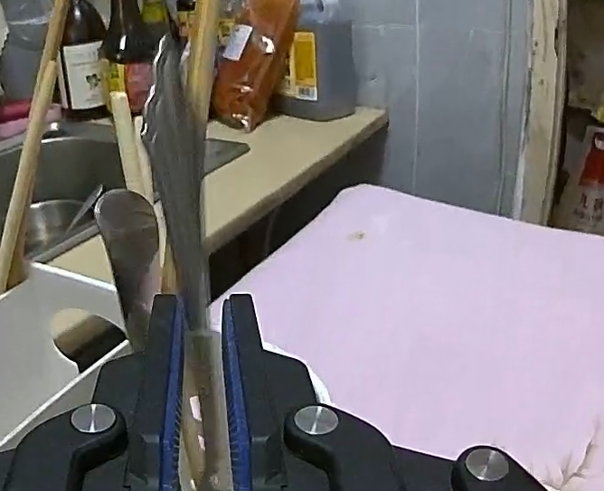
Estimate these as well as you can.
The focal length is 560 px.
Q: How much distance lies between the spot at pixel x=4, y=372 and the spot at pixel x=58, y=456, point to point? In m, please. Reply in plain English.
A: As the crow flies, the spot at pixel x=4, y=372 to the spot at pixel x=58, y=456 is 0.124 m.
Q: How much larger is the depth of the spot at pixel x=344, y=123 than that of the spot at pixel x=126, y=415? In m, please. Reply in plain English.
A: With the spot at pixel x=126, y=415 set to zero depth, the spot at pixel x=344, y=123 sits at 0.662 m.
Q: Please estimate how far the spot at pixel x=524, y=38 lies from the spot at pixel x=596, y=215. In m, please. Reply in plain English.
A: The direct distance between the spot at pixel x=524, y=38 and the spot at pixel x=596, y=215 works out to 1.106 m.
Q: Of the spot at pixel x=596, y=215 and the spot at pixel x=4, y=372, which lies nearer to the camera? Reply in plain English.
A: When the spot at pixel x=596, y=215 and the spot at pixel x=4, y=372 are compared by distance to the camera, the closer is the spot at pixel x=4, y=372.
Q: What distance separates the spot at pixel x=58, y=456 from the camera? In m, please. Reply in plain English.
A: The depth of the spot at pixel x=58, y=456 is 0.068 m.
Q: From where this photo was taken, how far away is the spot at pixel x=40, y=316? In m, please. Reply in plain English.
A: The camera sees the spot at pixel x=40, y=316 at a depth of 0.183 m.
